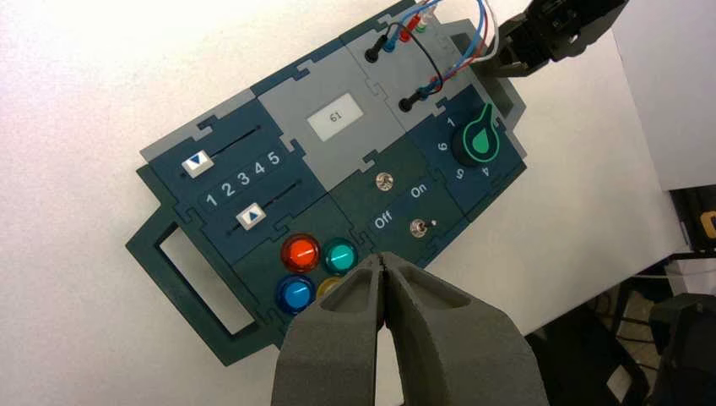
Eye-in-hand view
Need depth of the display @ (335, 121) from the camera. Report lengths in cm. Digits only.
33
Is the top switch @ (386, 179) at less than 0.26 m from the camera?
no
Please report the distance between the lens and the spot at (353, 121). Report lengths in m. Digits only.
0.33
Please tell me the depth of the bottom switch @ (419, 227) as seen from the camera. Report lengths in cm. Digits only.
34
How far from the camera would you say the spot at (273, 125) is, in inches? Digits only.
12
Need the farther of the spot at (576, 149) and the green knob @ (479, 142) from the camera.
spot at (576, 149)
